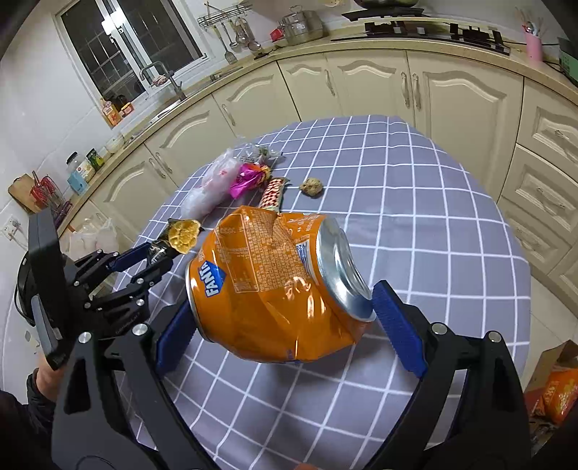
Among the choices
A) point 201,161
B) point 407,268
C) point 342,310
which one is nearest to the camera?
point 342,310

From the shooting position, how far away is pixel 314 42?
2.988 ft

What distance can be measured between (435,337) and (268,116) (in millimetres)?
1339

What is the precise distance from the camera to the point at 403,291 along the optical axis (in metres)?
0.152

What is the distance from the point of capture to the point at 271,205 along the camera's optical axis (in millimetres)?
256

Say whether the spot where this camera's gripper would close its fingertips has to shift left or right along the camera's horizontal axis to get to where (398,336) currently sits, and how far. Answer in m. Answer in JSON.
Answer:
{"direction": "right", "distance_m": 0.043}

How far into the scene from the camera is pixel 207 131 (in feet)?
3.463

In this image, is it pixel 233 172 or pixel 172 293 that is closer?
pixel 172 293

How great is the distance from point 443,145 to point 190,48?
1.790 meters

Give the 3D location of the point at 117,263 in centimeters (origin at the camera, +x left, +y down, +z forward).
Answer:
(18.8, 4.4, 18.6)

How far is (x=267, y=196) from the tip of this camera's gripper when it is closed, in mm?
159

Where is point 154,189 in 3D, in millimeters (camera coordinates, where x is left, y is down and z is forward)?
(731, -181, 1028)

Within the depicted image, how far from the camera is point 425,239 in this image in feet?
0.557

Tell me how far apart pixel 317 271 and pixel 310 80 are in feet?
3.804

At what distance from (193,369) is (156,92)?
172.9cm

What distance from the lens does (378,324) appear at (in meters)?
0.144

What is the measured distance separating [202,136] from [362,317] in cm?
119.0

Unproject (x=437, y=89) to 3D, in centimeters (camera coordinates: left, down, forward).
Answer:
(-47.5, -43.5, 50.6)

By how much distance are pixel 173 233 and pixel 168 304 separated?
9.2 centimetres

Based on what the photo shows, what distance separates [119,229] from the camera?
99.2cm

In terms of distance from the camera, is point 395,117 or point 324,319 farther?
point 395,117

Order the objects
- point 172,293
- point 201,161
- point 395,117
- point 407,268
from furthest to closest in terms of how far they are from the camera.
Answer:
point 201,161, point 395,117, point 172,293, point 407,268

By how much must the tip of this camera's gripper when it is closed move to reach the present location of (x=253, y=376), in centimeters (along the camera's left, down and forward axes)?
(3.1, 8.6, 1.9)

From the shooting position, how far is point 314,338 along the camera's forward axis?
0.308ft

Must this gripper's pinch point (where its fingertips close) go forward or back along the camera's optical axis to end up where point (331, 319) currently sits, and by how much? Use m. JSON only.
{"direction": "back", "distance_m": 0.033}

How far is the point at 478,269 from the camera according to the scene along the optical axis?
0.131 metres
